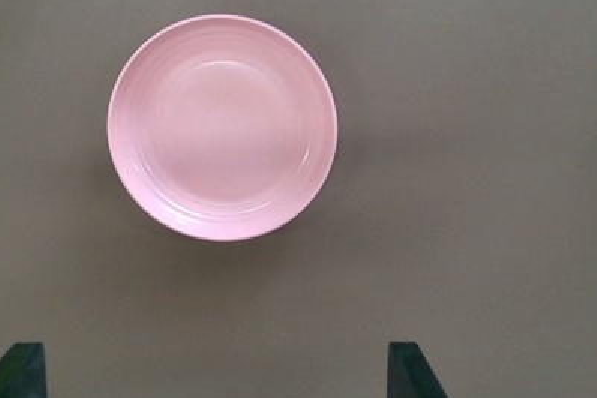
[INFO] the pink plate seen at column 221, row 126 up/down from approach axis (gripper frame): 3.9 cm up
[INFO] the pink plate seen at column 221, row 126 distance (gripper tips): 36.3 cm
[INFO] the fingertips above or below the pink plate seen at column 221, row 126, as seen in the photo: below
